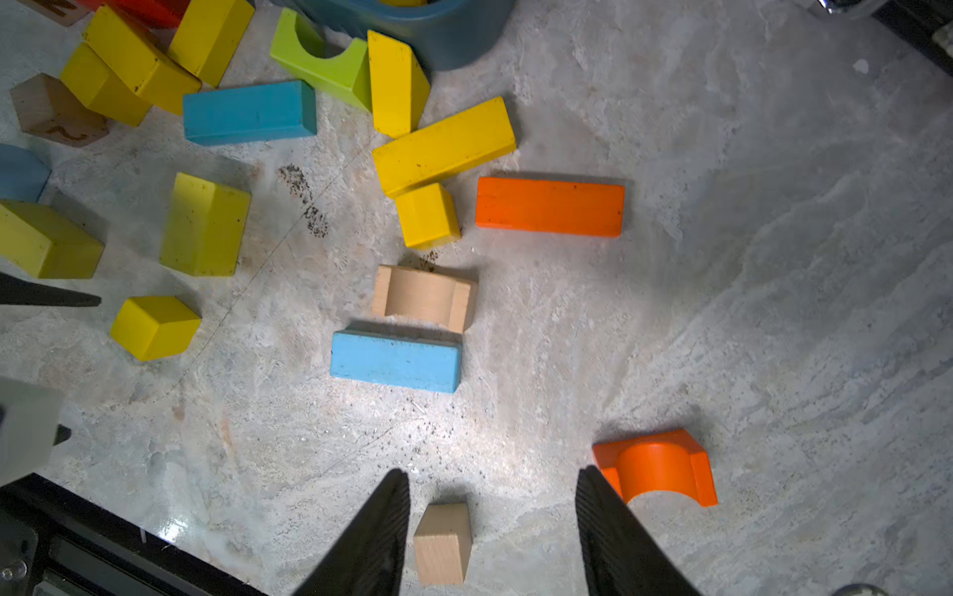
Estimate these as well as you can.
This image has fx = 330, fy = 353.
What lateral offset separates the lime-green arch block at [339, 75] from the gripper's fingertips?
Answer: 3.5 in to the left
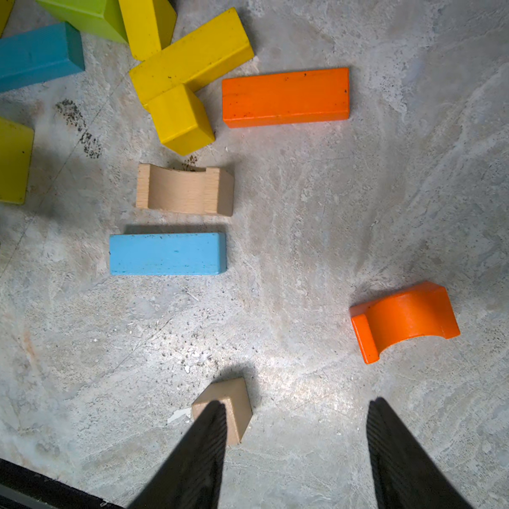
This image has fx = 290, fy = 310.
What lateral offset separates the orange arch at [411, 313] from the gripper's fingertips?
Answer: 3.3 in to the right
